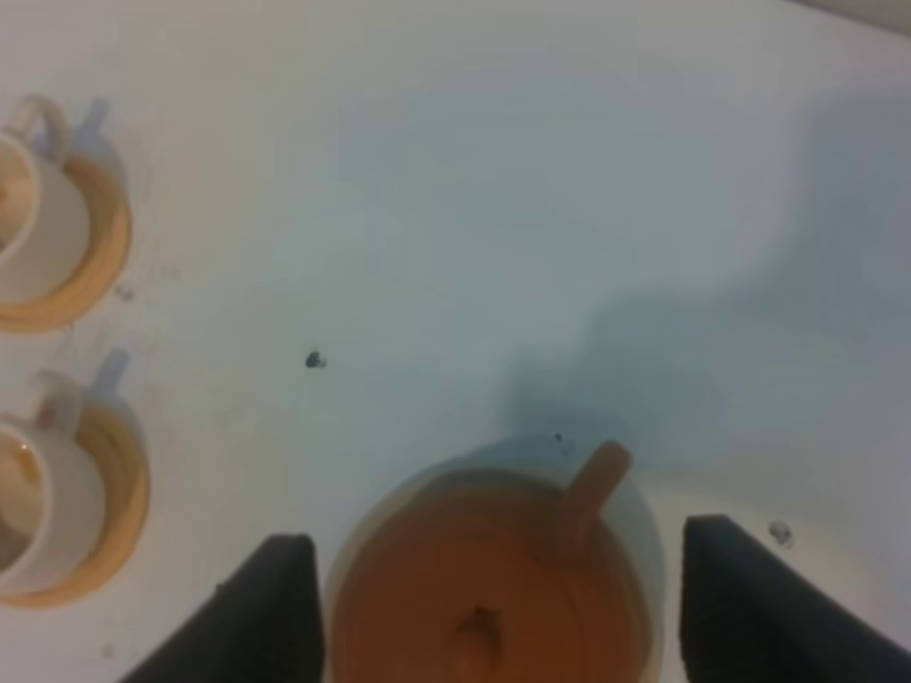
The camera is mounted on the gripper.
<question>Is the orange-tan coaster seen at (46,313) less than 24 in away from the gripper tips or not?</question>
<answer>yes</answer>
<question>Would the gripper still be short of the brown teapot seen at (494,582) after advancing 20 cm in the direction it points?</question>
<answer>no</answer>
